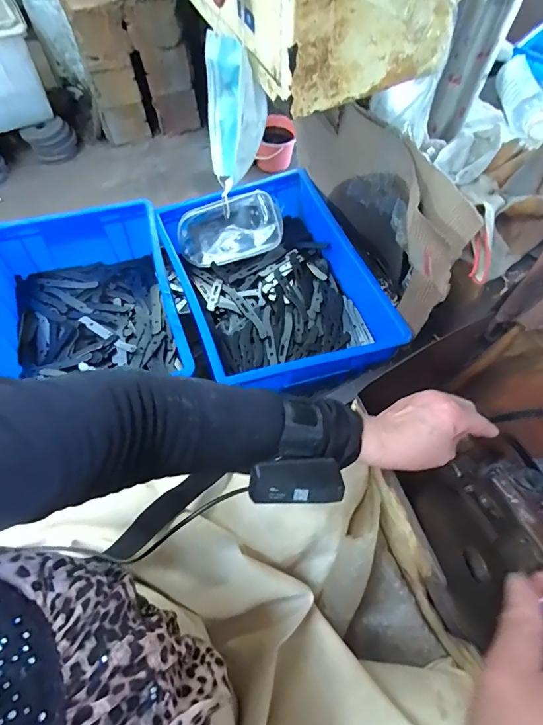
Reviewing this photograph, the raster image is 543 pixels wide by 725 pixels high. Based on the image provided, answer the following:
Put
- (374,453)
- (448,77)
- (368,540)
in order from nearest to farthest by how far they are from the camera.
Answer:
(374,453) → (368,540) → (448,77)

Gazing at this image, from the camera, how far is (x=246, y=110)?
454mm

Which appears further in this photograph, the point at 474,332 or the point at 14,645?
the point at 474,332

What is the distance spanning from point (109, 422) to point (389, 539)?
1.220 ft

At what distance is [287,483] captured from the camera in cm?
30.6

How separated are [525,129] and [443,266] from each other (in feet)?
0.874

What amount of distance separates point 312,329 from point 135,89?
67.68 inches

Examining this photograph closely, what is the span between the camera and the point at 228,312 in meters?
0.722

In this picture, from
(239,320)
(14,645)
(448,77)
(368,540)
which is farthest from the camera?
(239,320)

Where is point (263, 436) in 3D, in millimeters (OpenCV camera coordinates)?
(-7, 59, 319)

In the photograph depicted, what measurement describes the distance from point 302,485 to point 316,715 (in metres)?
0.221

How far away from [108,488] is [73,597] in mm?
84

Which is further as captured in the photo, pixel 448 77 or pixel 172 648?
pixel 448 77

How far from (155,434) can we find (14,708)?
14.7 centimetres

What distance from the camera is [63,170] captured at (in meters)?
1.860

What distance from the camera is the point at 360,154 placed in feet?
2.007

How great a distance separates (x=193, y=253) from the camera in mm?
760

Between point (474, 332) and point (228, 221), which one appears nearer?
point (474, 332)

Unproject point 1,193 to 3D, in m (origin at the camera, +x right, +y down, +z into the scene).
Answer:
(-1.219, -0.762, 1.810)

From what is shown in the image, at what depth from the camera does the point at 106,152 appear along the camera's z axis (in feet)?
6.291

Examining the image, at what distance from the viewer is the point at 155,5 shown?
156.5 centimetres

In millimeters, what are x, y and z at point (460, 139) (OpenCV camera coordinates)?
(237, -278, 501)

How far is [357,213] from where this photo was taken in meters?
0.699
